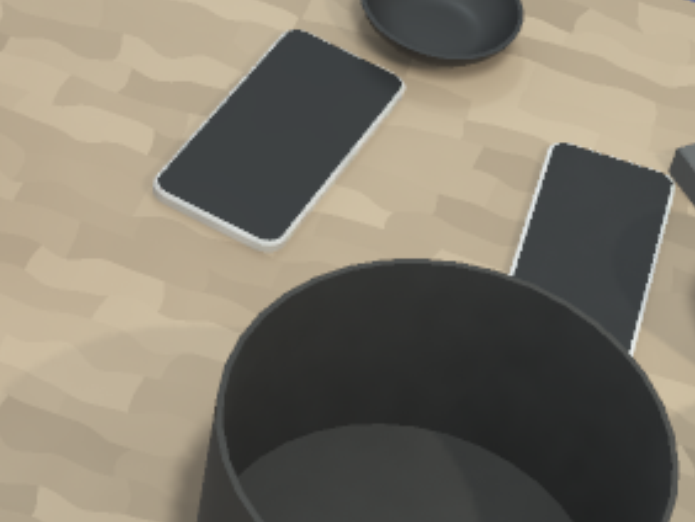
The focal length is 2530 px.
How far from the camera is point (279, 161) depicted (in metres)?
1.320

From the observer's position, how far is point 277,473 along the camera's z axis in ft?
3.887

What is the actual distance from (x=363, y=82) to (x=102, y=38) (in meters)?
0.143

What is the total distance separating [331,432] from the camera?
3.961 feet

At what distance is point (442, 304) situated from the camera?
1157 millimetres

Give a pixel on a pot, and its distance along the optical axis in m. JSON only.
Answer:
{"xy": [432, 508], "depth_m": 1.186}

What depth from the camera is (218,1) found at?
141.0 cm

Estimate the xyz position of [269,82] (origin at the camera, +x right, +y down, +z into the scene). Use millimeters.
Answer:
(-42, -96, 1360)

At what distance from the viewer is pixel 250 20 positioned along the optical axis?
1403 mm

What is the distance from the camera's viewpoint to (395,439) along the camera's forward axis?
121.1 cm

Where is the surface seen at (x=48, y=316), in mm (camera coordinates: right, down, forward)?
(-144, 27, 1233)

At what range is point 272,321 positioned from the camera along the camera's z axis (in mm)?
1110

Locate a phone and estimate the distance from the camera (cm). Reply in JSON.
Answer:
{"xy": [279, 141], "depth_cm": 133.0}
